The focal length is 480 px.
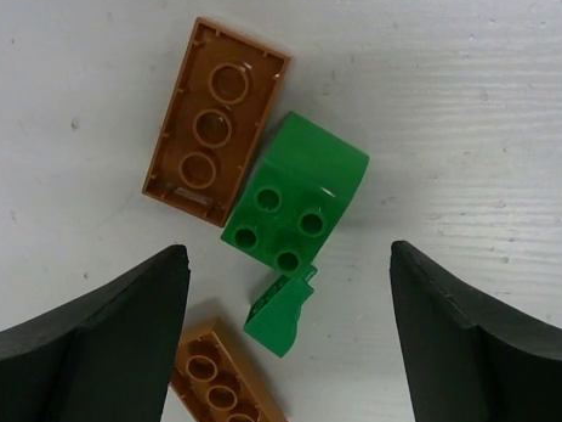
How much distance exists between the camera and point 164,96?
16.9 centimetres

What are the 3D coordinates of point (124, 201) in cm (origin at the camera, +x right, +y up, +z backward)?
(-6.0, 0.4, -18.7)

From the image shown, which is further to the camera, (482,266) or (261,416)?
(261,416)

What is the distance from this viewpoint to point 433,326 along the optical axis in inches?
3.82

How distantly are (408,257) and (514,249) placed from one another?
0.070 m

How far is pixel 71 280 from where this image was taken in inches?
8.07

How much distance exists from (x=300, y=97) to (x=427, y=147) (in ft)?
0.154

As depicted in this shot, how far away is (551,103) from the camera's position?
0.495 feet

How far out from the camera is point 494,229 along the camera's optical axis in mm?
170

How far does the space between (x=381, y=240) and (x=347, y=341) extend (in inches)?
1.86

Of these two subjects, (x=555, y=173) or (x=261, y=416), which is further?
(x=261, y=416)

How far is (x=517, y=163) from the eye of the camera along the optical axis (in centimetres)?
16.0

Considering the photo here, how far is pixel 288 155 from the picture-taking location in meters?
0.150

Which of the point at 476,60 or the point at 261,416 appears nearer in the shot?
the point at 476,60

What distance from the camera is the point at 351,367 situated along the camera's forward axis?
0.201m

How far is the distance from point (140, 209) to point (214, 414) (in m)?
0.095

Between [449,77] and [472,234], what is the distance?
0.188 feet

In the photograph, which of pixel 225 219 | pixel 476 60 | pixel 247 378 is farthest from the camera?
pixel 247 378

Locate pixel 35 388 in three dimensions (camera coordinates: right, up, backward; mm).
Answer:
(-33, -24, -67)

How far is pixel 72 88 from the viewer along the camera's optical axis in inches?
6.81

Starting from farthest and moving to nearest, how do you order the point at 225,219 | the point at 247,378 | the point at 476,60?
the point at 247,378 → the point at 225,219 → the point at 476,60

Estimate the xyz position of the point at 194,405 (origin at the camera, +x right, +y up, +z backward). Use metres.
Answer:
(-0.036, -0.082, -0.207)

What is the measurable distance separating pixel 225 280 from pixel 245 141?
6.1cm
